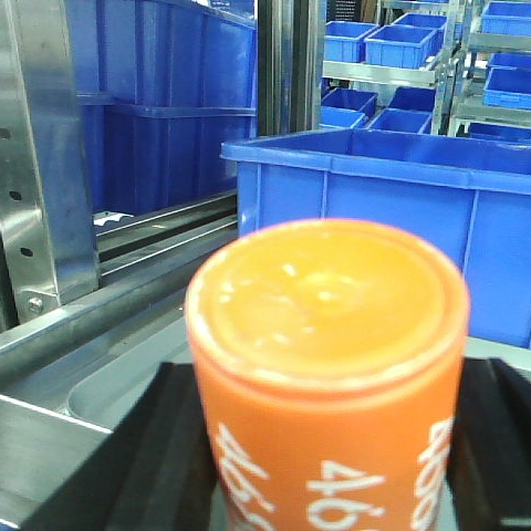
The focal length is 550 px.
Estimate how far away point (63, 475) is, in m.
0.340
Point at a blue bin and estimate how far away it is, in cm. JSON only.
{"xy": [417, 216], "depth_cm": 50.2}
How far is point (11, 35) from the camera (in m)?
0.395
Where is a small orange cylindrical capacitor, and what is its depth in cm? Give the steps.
Position in the image: (326, 333)
Edges: (196, 375), (460, 375)
Apparent size = 460 - 196 = 264 px
Actual size ≈ 4.1 cm
Distance = focal length * actual size / apparent size = 550 * 4.1 / 264 = 8.5 cm
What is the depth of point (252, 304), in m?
0.086
